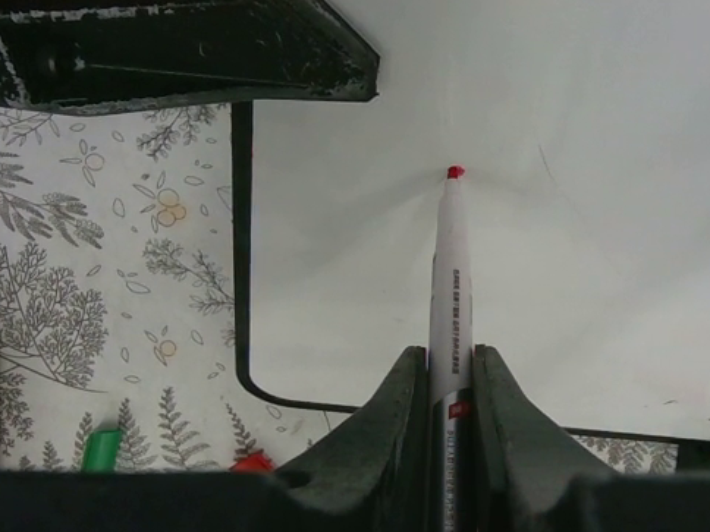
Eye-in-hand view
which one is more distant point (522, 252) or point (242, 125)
point (522, 252)

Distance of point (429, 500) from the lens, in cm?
10.3

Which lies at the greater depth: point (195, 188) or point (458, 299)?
point (195, 188)

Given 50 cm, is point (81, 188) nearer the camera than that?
Yes

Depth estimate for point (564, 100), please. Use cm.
16.8

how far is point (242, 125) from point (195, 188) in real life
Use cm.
14.6

